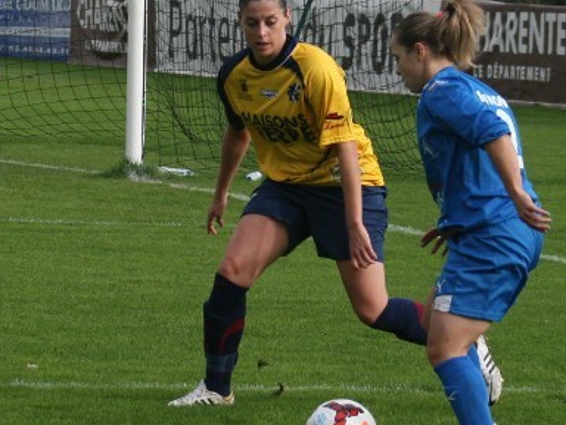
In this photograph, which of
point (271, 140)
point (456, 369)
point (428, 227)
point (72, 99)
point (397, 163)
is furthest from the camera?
point (72, 99)

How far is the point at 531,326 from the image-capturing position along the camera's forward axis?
383 inches

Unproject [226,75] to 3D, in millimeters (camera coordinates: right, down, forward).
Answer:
(-235, -565, 7522)

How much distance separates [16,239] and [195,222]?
182 cm

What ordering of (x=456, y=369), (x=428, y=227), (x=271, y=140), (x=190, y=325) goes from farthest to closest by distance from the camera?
(x=428, y=227), (x=190, y=325), (x=271, y=140), (x=456, y=369)

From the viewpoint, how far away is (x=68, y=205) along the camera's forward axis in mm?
14427

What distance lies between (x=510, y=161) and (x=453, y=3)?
67cm

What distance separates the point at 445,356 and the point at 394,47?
43.9 inches

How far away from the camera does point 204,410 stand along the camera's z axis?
24.2ft

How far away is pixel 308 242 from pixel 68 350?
15.2 feet

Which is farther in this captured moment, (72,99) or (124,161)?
(72,99)

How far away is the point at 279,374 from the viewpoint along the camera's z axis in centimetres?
824

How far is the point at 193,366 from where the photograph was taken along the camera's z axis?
8.36m

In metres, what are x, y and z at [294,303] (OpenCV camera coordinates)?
(0.06, 0.51, 10.27)

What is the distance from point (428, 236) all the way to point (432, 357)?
0.48m

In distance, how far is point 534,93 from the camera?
29.3 meters

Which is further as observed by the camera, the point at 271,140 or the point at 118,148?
the point at 118,148

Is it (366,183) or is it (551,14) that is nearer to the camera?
(366,183)

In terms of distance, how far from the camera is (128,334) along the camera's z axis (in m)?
9.09

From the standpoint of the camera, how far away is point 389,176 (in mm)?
17771

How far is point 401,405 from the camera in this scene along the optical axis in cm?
762

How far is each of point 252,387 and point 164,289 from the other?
272 centimetres

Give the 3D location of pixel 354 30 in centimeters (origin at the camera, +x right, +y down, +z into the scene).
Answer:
(99, -253, 2519)
